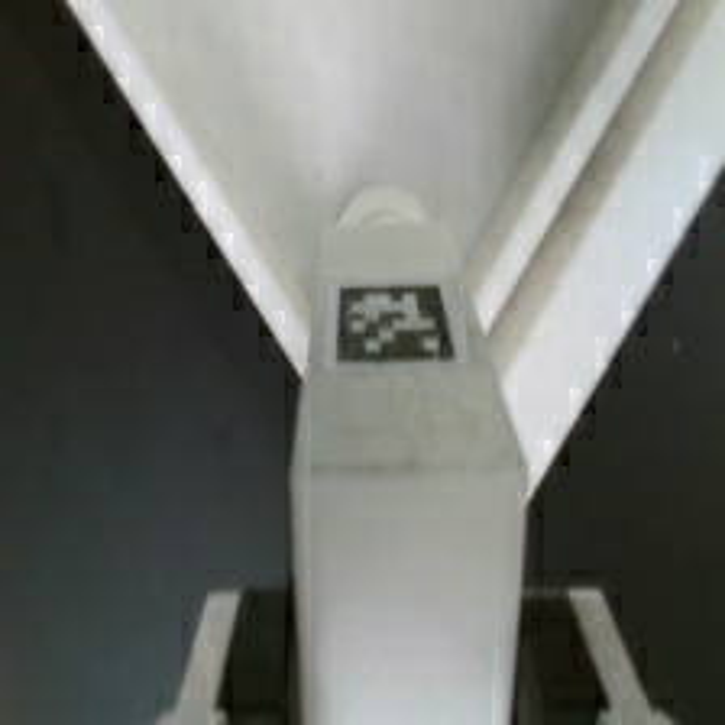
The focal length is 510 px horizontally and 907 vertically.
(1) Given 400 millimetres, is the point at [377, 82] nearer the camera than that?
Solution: yes
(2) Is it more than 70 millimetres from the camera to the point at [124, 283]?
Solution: yes
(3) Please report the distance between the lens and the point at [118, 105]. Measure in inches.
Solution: roughly 6.2 inches
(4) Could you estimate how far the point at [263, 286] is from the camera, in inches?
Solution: roughly 5.3 inches
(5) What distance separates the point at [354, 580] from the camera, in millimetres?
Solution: roughly 66 millimetres
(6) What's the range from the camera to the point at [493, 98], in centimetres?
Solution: roughly 16.1 centimetres
